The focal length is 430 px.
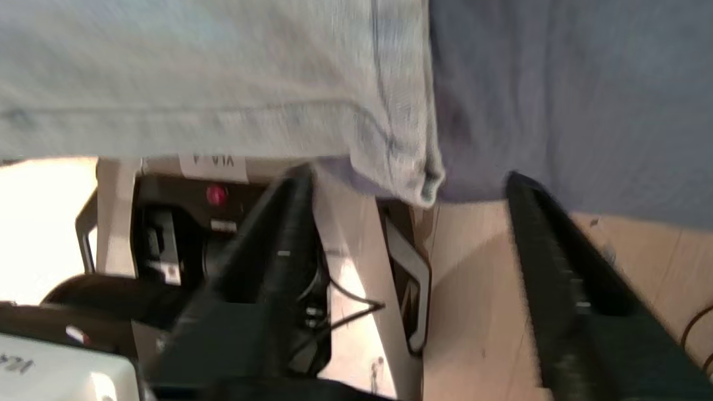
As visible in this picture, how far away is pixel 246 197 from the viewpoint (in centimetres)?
59.6

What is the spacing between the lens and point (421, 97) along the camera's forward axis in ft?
0.476

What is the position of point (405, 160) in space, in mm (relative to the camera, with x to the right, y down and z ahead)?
(19, -15, 161)

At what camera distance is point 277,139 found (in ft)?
0.679

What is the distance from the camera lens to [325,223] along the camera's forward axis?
554mm

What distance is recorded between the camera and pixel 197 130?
219 millimetres

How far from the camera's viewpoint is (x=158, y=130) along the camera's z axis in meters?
0.225

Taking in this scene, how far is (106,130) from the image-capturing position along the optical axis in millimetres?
234

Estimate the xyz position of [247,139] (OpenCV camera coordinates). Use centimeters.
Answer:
(-5.4, -3.1, 21.3)

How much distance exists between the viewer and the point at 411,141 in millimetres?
155

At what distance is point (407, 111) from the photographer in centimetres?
14.9

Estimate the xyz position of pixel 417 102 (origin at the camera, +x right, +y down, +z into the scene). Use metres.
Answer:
(0.021, -0.034, 0.146)

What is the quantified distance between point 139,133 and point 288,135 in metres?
0.087
